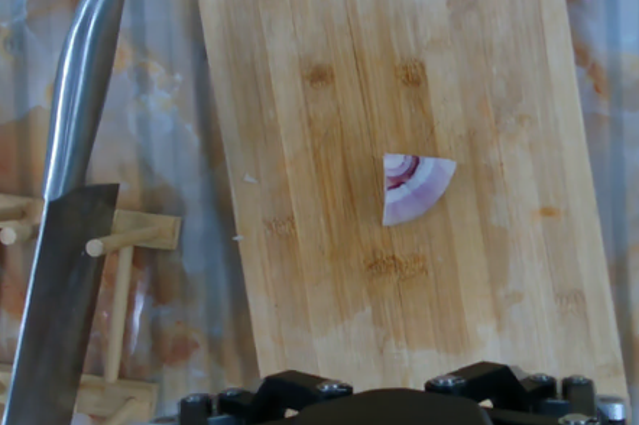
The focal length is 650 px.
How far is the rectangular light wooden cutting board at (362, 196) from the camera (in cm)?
43.0
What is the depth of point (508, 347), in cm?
43.4
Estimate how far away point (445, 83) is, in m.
0.429
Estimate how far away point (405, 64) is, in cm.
42.8
